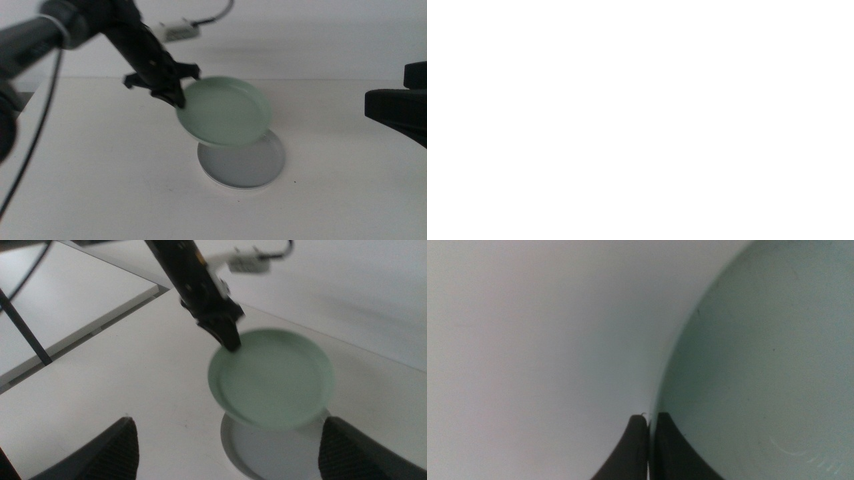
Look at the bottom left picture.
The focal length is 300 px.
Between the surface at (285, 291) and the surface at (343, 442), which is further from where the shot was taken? the surface at (285, 291)
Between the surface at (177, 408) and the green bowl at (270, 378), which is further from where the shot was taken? the surface at (177, 408)
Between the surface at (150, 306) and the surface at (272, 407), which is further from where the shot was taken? the surface at (150, 306)
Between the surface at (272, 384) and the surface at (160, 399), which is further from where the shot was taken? the surface at (160, 399)
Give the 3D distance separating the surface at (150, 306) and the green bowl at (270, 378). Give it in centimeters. approximately 48.5 centimeters
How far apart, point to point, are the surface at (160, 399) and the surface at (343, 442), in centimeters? approximately 51.1 centimeters
